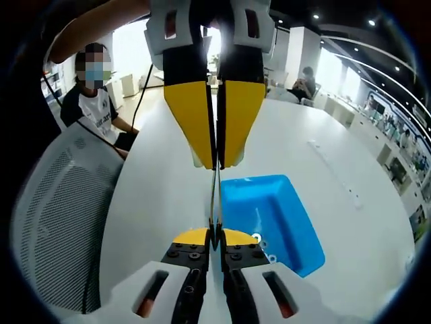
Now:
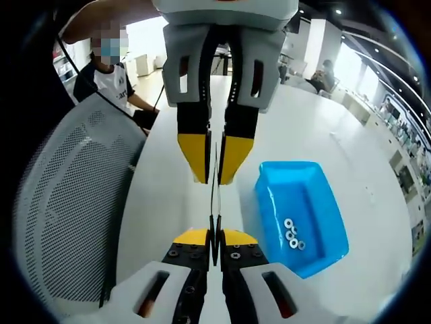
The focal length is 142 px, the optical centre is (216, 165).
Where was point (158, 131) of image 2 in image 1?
[134, 156]
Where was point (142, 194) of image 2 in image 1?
[119, 214]
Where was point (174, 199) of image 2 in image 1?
[146, 218]
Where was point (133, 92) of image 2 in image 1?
[117, 115]
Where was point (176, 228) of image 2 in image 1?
[148, 244]
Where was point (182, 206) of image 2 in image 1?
[153, 224]
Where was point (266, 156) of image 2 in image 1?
[234, 173]
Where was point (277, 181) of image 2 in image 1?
[243, 197]
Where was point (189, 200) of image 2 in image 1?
[159, 218]
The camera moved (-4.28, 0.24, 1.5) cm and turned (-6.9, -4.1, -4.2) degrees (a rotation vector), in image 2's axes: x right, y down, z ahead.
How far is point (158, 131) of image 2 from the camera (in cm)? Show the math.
In image 1: (134, 156)
Lens distortion: too large to triangulate
Depth ≈ 31.2 cm
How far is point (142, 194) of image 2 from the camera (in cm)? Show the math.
In image 1: (119, 214)
Lens distortion: too large to triangulate
Depth ≈ 20.8 cm
